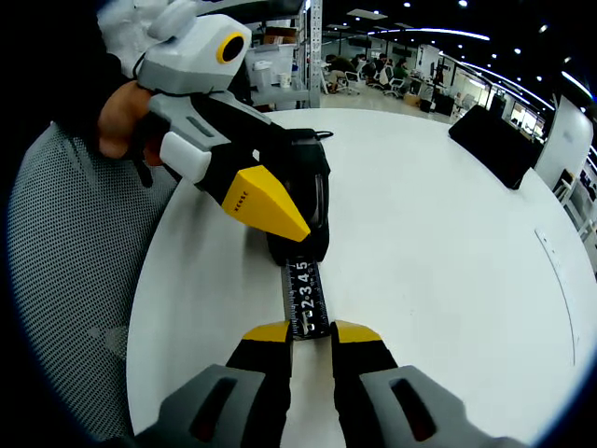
So how far away from us is the blade located at (305, 294) in this picture?
A: 0.032m B: 0.016m C: 0.122m D: 0.062m
C

So how far away from us is the spot at pixel (426, 177) in this picture?
A: 0.928m B: 0.235m C: 0.467m D: 1.844m
B

So how far away from us is the spot at pixel (317, 273) in this picture?
A: 0.211m B: 0.329m C: 0.135m D: 0.087m
C

So how far away from us is the spot at pixel (284, 64) in this picture?
A: 1.604m B: 3.161m C: 6.229m D: 0.814m
D

